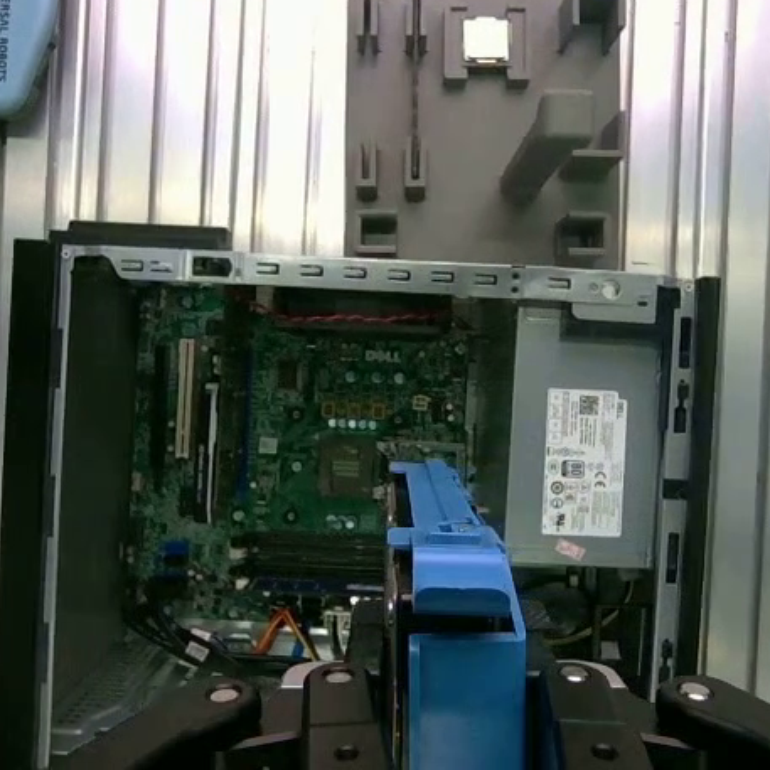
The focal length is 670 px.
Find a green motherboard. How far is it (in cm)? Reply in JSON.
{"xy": [275, 417], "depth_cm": 49.3}
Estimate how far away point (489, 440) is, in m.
0.427
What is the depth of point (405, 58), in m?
0.503
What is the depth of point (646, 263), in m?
0.515
